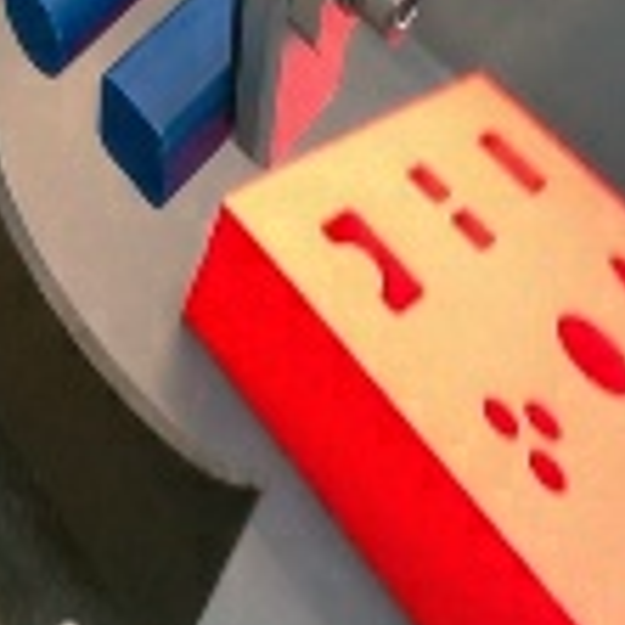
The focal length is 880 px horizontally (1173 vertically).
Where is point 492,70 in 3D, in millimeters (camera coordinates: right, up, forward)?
(119, 124, 616)

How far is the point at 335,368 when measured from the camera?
331 millimetres

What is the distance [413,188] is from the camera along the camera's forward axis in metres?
0.41

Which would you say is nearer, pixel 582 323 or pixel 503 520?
pixel 503 520

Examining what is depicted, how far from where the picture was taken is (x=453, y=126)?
0.46 meters

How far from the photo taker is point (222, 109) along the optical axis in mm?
137

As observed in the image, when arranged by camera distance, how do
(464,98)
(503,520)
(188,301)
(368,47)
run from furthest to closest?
(368,47) → (464,98) → (188,301) → (503,520)

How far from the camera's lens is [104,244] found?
0.37 m

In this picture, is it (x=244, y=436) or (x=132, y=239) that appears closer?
(x=244, y=436)

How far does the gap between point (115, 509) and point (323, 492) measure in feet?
0.34

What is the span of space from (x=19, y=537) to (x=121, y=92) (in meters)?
0.17

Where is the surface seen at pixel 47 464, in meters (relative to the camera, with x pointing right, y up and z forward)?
(-0.085, -0.037, 0.280)

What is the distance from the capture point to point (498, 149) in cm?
47.9

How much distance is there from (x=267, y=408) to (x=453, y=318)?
0.08 metres

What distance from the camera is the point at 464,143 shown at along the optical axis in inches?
17.94

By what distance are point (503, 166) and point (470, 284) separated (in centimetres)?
11.3

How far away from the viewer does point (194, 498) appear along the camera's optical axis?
246 millimetres

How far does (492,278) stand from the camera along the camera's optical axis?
1.297ft

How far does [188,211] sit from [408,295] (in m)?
0.11

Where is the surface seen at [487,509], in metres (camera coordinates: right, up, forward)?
(0.055, -0.047, 0.311)

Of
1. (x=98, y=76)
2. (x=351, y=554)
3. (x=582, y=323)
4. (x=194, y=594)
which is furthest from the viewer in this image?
(x=98, y=76)

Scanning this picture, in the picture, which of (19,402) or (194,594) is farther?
(19,402)

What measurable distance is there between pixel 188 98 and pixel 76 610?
17.2cm
